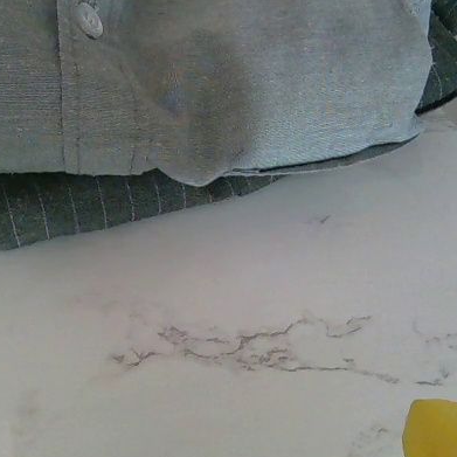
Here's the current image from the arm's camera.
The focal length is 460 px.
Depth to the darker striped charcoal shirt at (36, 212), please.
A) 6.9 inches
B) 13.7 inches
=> A)
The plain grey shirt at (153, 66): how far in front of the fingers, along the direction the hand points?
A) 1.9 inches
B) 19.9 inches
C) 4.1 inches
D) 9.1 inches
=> C)
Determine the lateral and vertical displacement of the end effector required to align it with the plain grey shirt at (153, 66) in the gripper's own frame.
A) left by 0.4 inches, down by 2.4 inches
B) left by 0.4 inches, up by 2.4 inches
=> B)
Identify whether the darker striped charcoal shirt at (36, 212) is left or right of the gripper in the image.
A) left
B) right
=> A)
